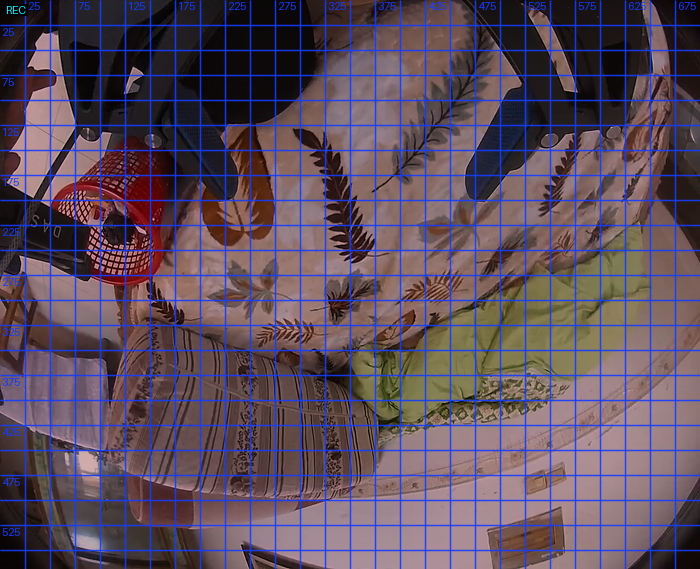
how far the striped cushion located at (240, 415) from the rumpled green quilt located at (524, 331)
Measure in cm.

72.1

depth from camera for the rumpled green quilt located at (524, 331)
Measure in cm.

59.9

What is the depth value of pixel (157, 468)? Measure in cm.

28.8

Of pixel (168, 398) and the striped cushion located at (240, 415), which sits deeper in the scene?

striped cushion located at (240, 415)

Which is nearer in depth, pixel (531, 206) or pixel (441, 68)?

pixel (441, 68)

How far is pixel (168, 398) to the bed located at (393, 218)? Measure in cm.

48.4

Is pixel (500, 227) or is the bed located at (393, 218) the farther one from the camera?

pixel (500, 227)

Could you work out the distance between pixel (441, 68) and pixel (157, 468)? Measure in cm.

69.6

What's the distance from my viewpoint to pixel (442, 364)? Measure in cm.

71.7

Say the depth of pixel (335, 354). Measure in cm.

73.5

